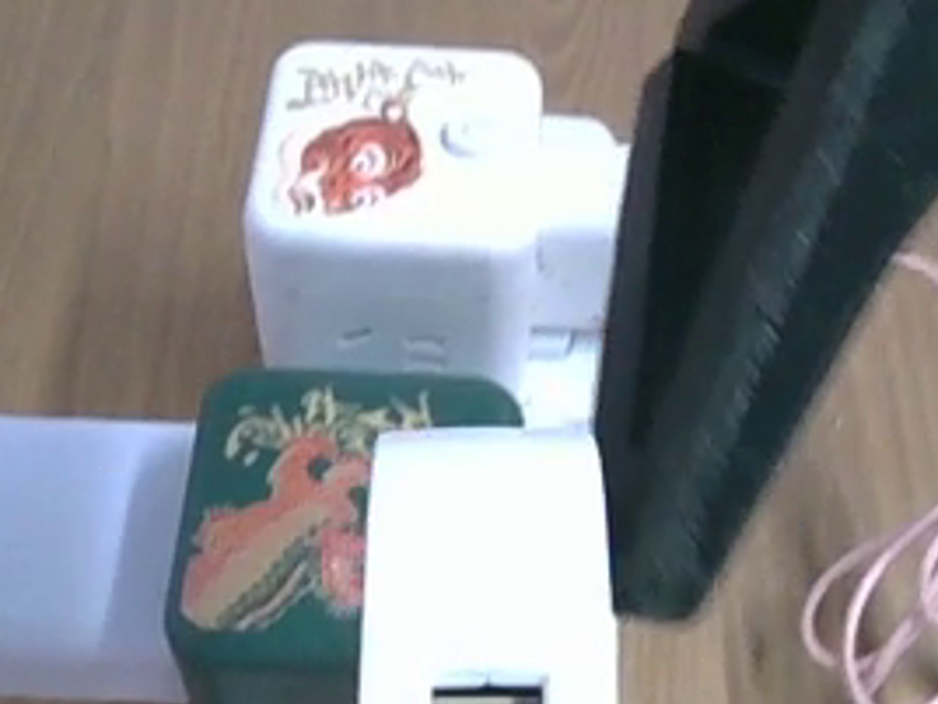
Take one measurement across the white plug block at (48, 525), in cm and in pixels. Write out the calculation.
Physical size ~ 5.1 cm
Edge pixels: (40, 695), (53, 422)
Size in pixels = sqrt((53 - 40)**2 + (695 - 422)**2) = 273 px
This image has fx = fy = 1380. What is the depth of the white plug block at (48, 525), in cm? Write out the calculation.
Depth = focal length * physical size / size in pixels = 1380 * 5.1 / 273 = 25.8 cm
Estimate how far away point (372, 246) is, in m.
0.258
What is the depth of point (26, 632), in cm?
23.7
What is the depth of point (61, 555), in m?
0.244
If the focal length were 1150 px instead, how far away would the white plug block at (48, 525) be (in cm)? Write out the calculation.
Depth = focal length * physical size / size in pixels = 1150 * 5.1 / 273 = 21.5 cm
